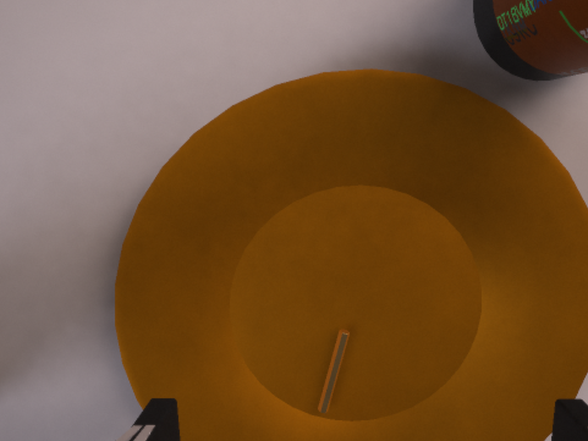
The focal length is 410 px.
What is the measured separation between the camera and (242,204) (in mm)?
145

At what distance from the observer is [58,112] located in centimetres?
15.0

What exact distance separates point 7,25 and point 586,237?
0.685 feet

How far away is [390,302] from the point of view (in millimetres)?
156

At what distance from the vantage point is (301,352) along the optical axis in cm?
16.1

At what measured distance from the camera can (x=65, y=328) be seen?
166 mm

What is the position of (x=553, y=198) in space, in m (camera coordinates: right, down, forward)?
(0.087, -0.007, 0.134)

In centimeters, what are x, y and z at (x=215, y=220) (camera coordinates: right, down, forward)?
(-2.7, 0.0, 14.5)

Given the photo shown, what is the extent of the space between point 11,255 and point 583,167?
218mm

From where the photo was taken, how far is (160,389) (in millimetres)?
153

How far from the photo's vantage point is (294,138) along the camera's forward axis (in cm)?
13.6

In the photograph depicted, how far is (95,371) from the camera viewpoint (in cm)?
17.0
